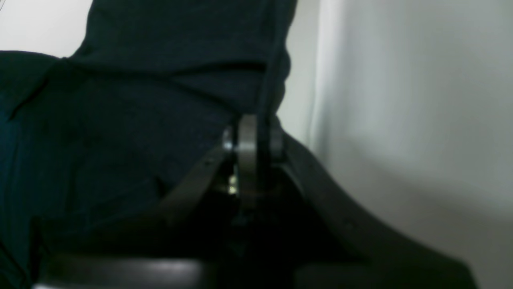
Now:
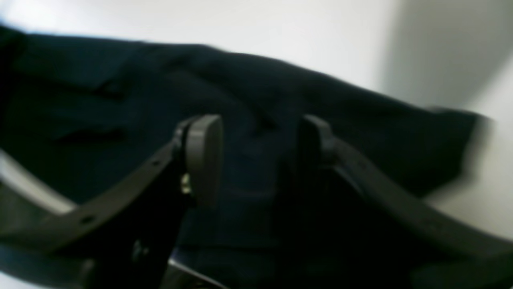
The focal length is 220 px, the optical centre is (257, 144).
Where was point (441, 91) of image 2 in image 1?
out of view
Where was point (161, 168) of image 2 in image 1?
on the gripper
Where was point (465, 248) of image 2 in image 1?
on the gripper
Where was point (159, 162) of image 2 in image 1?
on the gripper
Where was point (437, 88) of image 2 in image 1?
out of view
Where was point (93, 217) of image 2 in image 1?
on the gripper
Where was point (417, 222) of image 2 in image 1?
on the gripper
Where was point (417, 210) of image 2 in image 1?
on the gripper
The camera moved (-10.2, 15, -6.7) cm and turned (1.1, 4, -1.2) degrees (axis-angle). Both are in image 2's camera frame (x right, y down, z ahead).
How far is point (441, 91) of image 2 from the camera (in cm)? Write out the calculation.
Match in image 1: out of view, so can't triangulate
Depth ≈ 16.0 cm
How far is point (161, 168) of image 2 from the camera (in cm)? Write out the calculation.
Match in image 1: it moves with the camera, so can't triangulate
Depth ≈ 7.7 cm
